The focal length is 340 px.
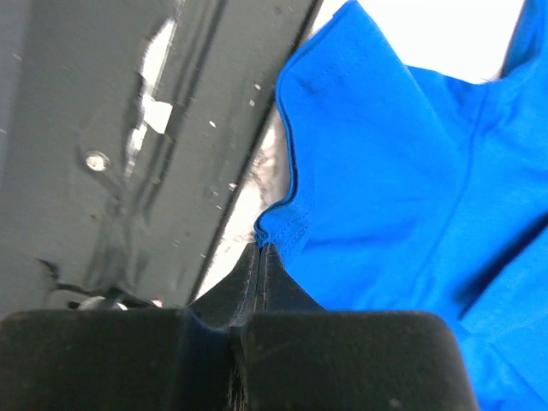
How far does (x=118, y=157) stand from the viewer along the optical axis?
183 millimetres

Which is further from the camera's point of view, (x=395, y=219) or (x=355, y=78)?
(x=395, y=219)

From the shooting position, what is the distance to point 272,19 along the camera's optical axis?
16.8 cm

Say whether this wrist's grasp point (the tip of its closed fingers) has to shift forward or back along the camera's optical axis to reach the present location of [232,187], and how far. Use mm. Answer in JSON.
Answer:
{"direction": "forward", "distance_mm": 46}

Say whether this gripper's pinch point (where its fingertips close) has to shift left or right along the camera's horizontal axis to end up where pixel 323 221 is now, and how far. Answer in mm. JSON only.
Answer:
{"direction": "right", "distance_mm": 34}

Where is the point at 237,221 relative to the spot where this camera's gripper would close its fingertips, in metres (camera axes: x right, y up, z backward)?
(-0.017, 0.011, -0.053)

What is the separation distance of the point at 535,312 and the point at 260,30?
0.24 meters

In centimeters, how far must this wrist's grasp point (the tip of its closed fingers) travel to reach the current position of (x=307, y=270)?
6.7

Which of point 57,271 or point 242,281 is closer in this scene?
point 242,281

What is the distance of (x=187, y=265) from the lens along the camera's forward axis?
0.686ft

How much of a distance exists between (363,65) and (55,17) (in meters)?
0.15

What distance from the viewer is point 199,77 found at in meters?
0.17

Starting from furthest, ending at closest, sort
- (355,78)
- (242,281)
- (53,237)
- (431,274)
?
1. (431,274)
2. (53,237)
3. (355,78)
4. (242,281)

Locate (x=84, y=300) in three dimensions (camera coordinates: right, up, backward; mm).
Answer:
(-119, -58, -207)

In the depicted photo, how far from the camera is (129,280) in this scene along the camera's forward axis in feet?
0.69

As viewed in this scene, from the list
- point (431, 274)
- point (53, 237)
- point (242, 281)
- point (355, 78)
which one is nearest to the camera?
point (242, 281)

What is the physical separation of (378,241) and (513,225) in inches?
3.43

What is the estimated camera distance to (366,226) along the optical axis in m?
0.20

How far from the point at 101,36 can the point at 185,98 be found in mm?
48

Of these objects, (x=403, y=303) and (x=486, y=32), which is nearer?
(x=486, y=32)

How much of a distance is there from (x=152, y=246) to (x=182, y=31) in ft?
0.40

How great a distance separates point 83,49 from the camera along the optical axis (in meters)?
0.16

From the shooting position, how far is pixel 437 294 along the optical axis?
0.22m

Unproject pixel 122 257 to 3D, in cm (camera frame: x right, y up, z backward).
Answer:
(-9.3, -3.0, -20.3)

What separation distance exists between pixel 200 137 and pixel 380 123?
97 millimetres

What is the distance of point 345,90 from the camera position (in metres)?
0.17

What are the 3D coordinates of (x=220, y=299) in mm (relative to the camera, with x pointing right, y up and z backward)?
(-14, -23, -86)
